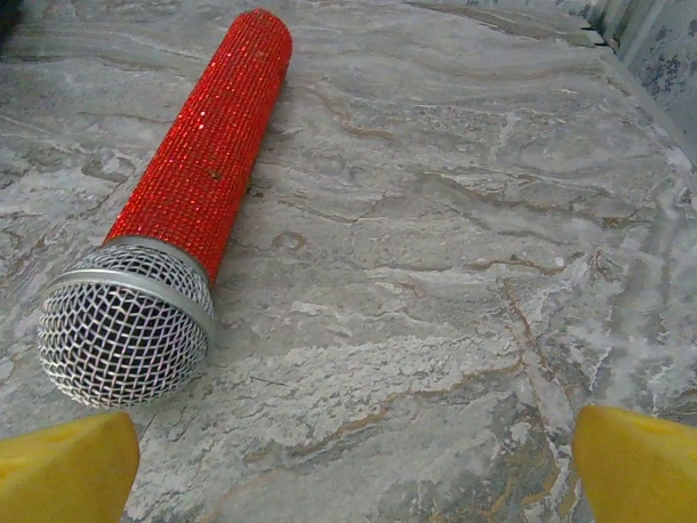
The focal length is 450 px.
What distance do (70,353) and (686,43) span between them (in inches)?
18.65

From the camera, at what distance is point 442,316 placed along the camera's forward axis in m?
0.182

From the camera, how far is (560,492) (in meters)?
0.143

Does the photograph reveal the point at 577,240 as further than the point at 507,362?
Yes

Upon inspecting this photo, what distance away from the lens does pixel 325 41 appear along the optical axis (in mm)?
319

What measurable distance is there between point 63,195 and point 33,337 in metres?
0.077

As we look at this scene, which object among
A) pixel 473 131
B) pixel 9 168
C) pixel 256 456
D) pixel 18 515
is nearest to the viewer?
pixel 18 515

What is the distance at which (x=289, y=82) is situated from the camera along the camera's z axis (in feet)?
0.925

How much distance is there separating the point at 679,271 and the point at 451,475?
15.0 centimetres

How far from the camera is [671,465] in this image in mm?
66

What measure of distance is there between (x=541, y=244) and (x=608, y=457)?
0.464 ft

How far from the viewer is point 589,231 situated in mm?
218

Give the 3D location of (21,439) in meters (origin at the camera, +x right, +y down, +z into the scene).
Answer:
(-0.059, 0.032, 0.079)

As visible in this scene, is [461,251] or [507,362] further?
[461,251]

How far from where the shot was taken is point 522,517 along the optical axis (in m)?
0.138

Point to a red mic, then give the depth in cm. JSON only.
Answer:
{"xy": [195, 183], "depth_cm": 16.8}

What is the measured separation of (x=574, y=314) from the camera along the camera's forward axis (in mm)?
187

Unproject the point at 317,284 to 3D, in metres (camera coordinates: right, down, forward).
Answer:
(-0.013, 0.010, 0.187)
